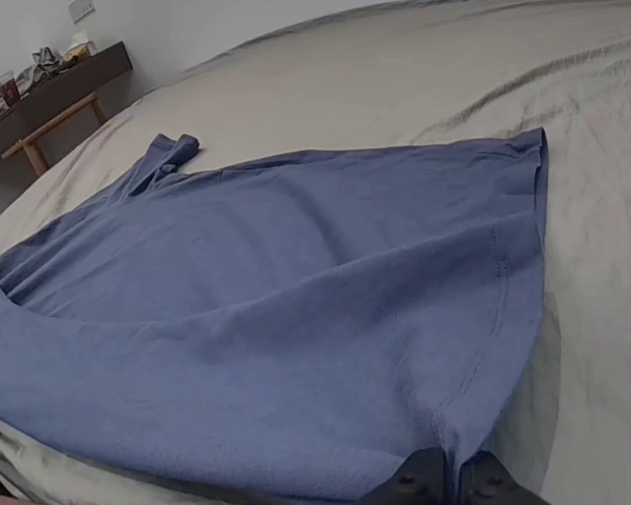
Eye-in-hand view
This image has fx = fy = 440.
The actual distance between point <112, 455> and point <449, 104> is close to 458 mm.
Between point <541, 114> and point <301, 85>, the one more in the foreground is point <541, 114>.
Point <407, 25> appears at a camera distance of 981 mm.
